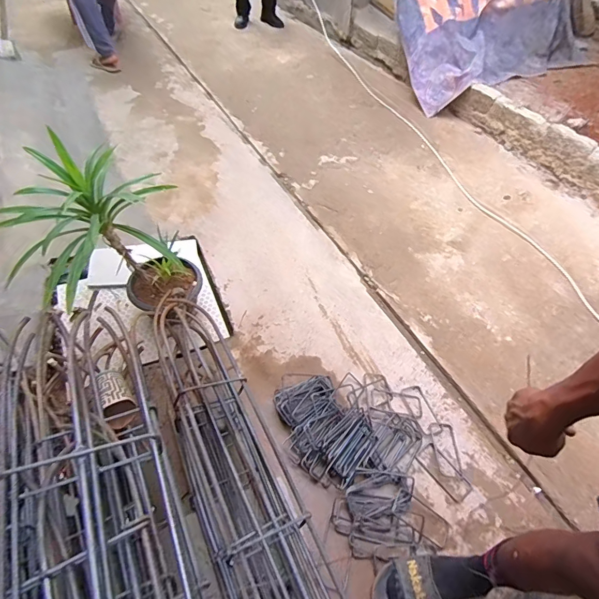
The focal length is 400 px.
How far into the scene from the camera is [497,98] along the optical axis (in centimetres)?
221.7

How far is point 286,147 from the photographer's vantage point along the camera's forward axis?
2.157 metres

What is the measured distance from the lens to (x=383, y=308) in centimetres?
143.4

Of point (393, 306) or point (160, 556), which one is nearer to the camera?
point (160, 556)

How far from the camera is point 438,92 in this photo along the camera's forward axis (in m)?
2.398

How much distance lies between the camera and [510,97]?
90.24 inches

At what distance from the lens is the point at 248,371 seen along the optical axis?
124.1cm

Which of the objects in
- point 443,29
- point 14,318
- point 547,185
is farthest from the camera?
point 443,29

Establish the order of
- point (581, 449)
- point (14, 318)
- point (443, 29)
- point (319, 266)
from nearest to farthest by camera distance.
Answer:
point (581, 449), point (14, 318), point (319, 266), point (443, 29)

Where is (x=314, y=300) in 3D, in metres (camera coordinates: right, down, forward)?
(0.053, 0.005, 1.437)

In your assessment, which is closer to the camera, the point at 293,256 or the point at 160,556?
the point at 160,556

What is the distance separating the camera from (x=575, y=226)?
180.8 cm

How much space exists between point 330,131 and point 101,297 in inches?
62.23

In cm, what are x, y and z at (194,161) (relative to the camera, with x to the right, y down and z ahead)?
(-52.7, -69.6, 201.6)

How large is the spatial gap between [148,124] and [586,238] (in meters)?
2.280

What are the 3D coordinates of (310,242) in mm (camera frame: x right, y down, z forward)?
(46, -234, 1652)

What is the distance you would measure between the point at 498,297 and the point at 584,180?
921mm

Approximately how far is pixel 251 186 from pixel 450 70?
1.503 metres

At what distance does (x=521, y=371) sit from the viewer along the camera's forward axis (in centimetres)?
128.4

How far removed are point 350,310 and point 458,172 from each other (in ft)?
3.628

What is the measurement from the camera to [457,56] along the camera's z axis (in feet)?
7.932

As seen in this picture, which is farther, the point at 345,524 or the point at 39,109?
the point at 39,109

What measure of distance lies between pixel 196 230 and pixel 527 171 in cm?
171.1
